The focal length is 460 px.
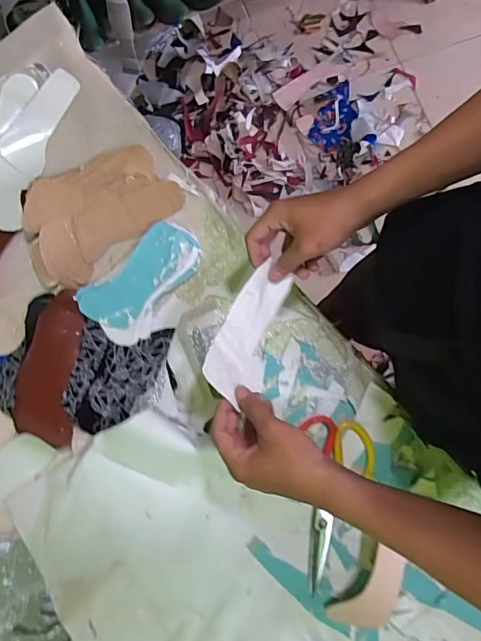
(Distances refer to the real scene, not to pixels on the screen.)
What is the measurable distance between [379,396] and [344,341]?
84 millimetres

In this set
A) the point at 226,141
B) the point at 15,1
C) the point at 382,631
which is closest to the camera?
the point at 382,631

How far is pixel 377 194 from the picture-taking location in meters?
0.438

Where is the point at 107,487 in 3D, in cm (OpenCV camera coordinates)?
(-17.3, 21.3, 59.5)

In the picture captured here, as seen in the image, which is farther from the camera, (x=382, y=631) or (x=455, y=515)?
(x=382, y=631)

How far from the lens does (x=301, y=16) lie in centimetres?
149.5

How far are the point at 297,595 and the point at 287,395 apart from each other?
24.2 cm

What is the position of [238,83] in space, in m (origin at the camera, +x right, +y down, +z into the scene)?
(-0.006, -0.782, 1.447)

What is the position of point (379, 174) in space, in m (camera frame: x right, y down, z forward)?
(0.131, -0.140, 0.434)

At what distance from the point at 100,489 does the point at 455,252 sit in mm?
497

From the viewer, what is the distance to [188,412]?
620 millimetres

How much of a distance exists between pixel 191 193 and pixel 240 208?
0.804 metres

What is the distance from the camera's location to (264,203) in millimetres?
1437

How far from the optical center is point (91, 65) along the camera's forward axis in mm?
675

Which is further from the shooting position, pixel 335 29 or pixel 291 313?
pixel 335 29

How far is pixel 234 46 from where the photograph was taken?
1.454 meters

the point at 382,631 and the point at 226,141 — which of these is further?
the point at 226,141

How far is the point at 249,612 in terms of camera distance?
0.600m

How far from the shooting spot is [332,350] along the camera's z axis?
2.117ft

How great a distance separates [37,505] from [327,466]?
403 mm

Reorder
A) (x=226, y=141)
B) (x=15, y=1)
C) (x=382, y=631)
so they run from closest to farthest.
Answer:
(x=382, y=631), (x=15, y=1), (x=226, y=141)

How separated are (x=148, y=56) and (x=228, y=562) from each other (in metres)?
1.484

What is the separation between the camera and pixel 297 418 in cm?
62.4
